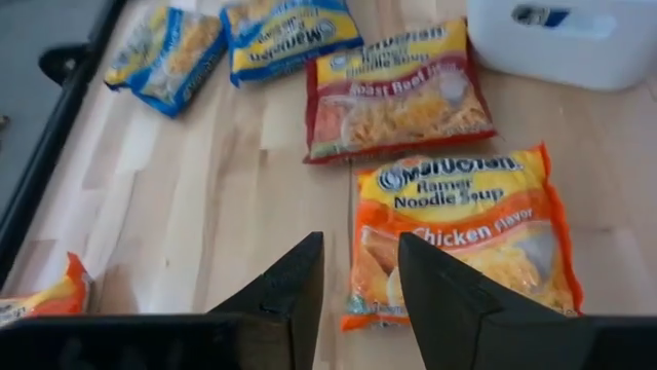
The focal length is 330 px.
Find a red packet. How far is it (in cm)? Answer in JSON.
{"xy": [395, 94], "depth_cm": 25.3}
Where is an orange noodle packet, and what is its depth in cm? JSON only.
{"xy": [467, 236], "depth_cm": 19.6}
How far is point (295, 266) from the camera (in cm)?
7.9
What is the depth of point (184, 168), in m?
0.33
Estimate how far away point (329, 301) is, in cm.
23.3
